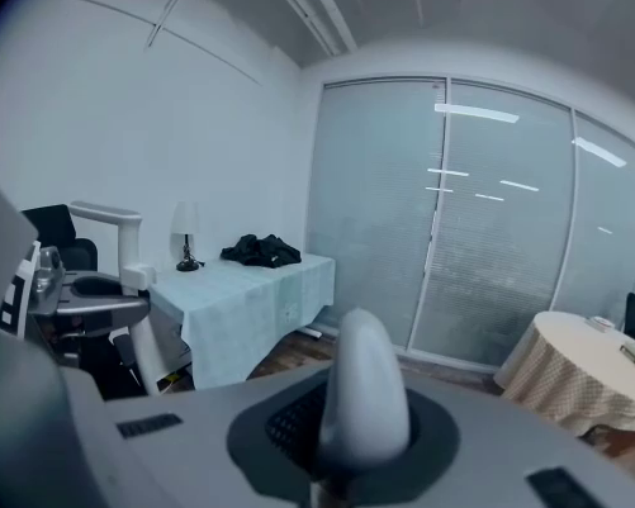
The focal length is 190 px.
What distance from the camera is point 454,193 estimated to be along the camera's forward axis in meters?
1.134

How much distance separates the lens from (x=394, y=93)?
122.9cm

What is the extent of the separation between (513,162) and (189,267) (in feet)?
7.394

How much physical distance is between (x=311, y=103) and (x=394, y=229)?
142.4cm

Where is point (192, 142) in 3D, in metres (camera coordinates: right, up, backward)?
(-0.789, 0.677, -1.020)

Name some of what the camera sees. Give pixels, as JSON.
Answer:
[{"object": "rounded broom handle", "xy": [359, 389]}]

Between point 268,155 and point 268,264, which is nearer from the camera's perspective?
point 268,264

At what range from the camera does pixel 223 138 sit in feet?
3.911

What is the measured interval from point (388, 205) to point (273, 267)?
96.8 centimetres

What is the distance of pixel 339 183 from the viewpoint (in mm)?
1582

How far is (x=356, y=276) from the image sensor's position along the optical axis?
1.612 metres

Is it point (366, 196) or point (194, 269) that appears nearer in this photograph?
point (194, 269)

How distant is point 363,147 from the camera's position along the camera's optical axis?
1434 millimetres

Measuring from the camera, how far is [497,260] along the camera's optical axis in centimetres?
101.8

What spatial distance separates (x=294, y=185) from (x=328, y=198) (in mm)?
364

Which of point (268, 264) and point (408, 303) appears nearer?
point (268, 264)

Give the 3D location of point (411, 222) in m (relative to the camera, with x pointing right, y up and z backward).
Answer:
(0.703, 0.248, -1.326)

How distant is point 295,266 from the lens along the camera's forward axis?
52.04 inches
